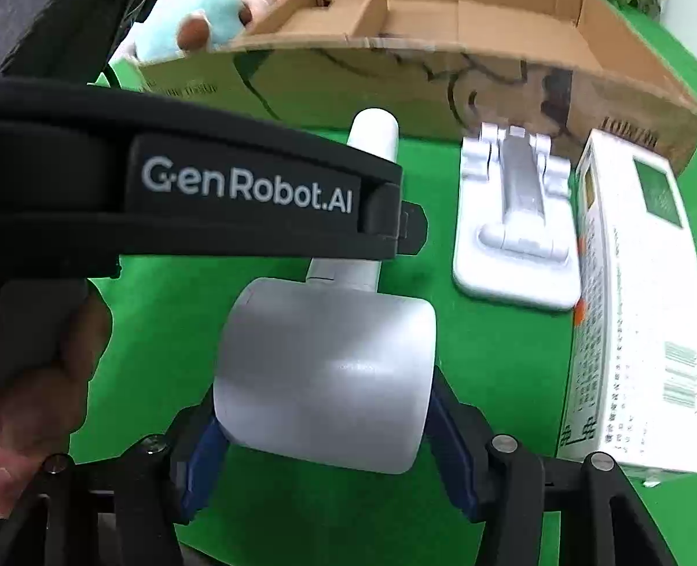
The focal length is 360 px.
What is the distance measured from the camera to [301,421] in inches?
3.44

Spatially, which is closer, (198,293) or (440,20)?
(198,293)

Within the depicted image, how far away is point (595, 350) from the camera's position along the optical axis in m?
0.117

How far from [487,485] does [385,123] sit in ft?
0.497

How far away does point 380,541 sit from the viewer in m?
0.113

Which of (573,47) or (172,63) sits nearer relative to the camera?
(172,63)

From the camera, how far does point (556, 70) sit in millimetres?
144

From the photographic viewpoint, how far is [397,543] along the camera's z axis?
0.369 ft

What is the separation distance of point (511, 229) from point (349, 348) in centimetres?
10.2

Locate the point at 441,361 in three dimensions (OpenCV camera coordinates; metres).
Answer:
(0.040, 0.034, 0.148)

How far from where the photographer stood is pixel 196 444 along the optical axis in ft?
0.251

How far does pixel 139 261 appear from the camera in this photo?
0.195 meters

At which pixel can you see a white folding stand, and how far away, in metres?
(517, 220), 0.151 metres

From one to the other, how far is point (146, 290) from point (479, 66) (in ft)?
0.740

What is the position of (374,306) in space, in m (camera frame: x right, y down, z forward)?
(0.007, 0.007, 0.099)

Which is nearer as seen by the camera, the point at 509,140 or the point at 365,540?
the point at 365,540

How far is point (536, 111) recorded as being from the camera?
0.170 metres

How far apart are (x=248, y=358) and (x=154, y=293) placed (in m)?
0.127

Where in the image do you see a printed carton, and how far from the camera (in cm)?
[636, 296], 11.3 cm
